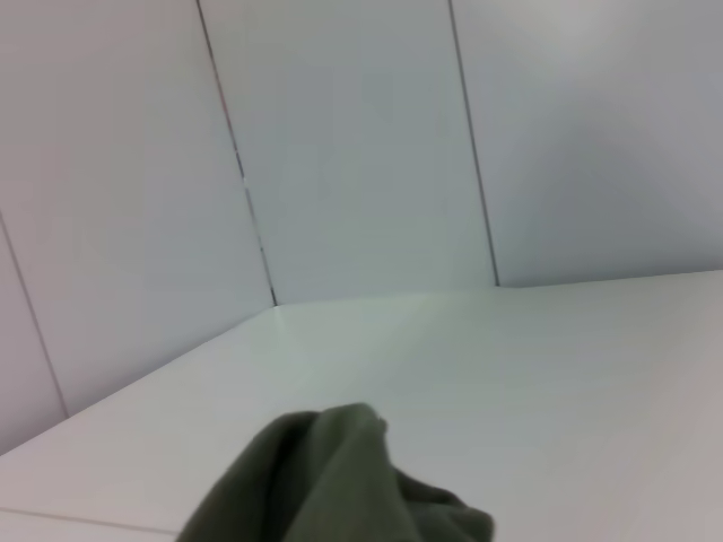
<question>Which of the spot at pixel (94, 88) and the spot at pixel (251, 241) is the camera farther from?
A. the spot at pixel (94, 88)
B. the spot at pixel (251, 241)</question>
<answer>B. the spot at pixel (251, 241)</answer>
<question>Camera distance of the spot at pixel (75, 505)?
A. 0.273 metres
B. 0.596 metres
C. 0.057 metres
D. 0.125 metres</question>
<answer>B. 0.596 metres</answer>
<question>Can you tell how far the spot at pixel (525, 487) is from the camera?
A. 0.459 metres
B. 0.212 metres
C. 0.098 metres
D. 0.045 metres</question>
<answer>A. 0.459 metres</answer>
<question>Measure how far the spot at pixel (372, 37) and the spot at pixel (94, 88) are from each other.
A. 0.233 metres
B. 0.380 metres</question>
<answer>B. 0.380 metres</answer>
<question>Under 0.6 metres from the camera, the spot at pixel (372, 37)?
A. Yes
B. No</question>
<answer>B. No</answer>
<question>what's the real distance the spot at pixel (267, 309) to the spot at pixel (75, 505)
A. 0.613 metres
B. 0.313 metres
C. 0.223 metres
D. 0.438 metres</question>
<answer>A. 0.613 metres</answer>
<question>The spot at pixel (399, 186) and the spot at pixel (267, 309): which is further from the camera?
A. the spot at pixel (267, 309)
B. the spot at pixel (399, 186)</question>
<answer>A. the spot at pixel (267, 309)</answer>
<question>How long would a straight line from the spot at pixel (251, 241) to the spot at pixel (399, 186) be?
A. 0.141 metres
B. 0.601 metres
C. 0.291 metres</question>
<answer>C. 0.291 metres</answer>
